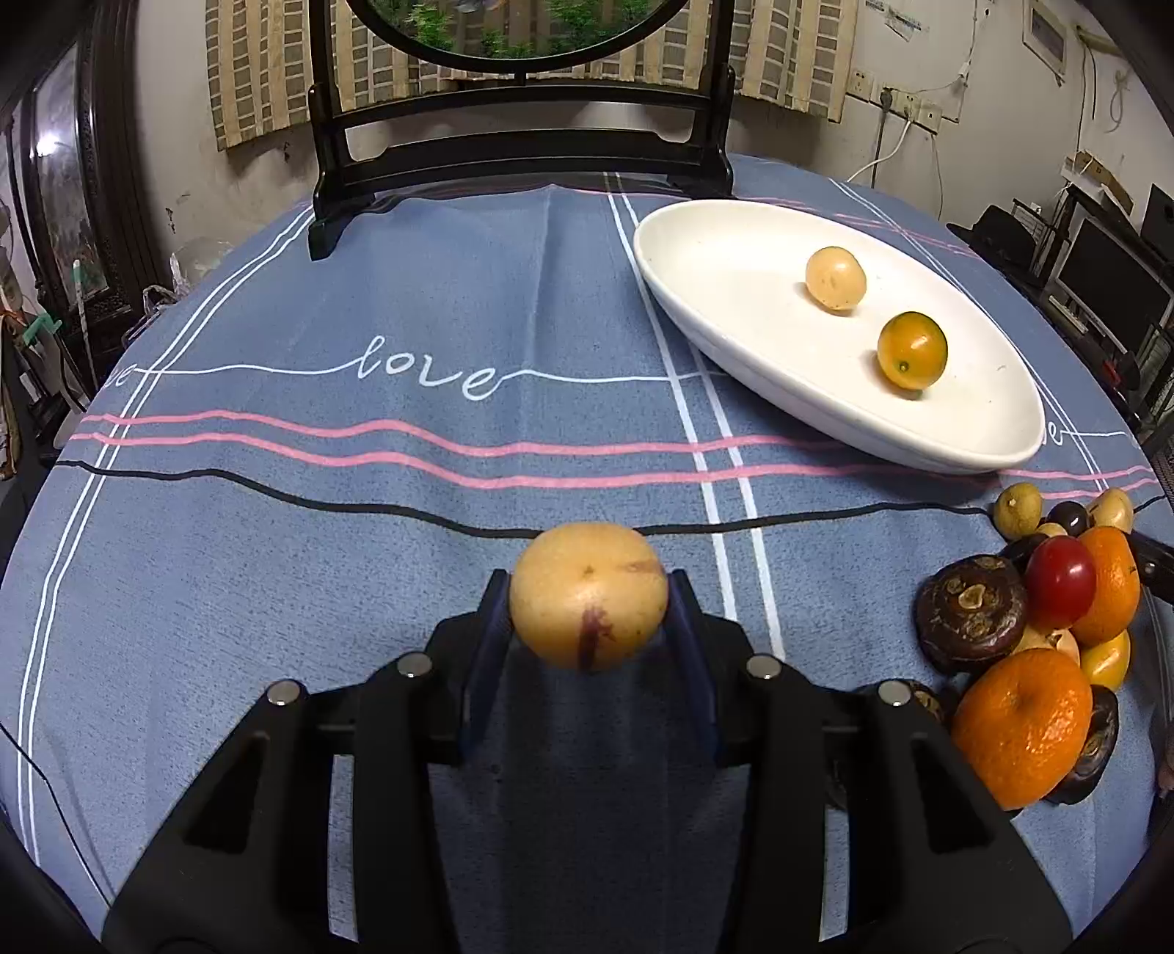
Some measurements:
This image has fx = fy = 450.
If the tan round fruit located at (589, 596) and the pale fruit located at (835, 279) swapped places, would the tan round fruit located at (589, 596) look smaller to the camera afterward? yes
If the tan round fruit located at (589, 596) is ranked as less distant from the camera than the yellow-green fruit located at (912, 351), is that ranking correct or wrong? correct
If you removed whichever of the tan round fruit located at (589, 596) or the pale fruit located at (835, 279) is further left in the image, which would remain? the pale fruit
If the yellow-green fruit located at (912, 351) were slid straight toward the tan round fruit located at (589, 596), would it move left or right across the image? left
